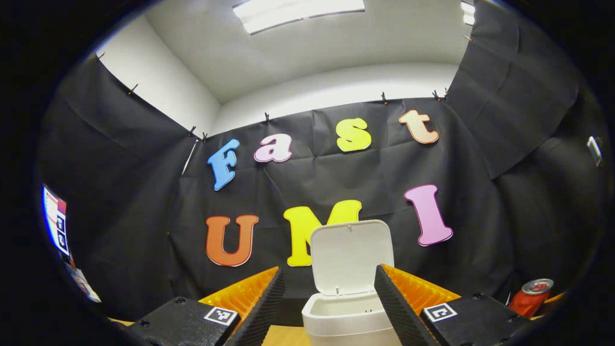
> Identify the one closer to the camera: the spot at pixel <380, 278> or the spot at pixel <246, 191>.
the spot at pixel <380, 278>
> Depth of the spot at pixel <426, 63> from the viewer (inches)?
65 in
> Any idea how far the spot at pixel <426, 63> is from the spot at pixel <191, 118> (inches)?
112 in
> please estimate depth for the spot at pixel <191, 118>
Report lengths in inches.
67 in
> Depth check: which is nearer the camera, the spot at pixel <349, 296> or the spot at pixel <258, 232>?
the spot at pixel <349, 296>
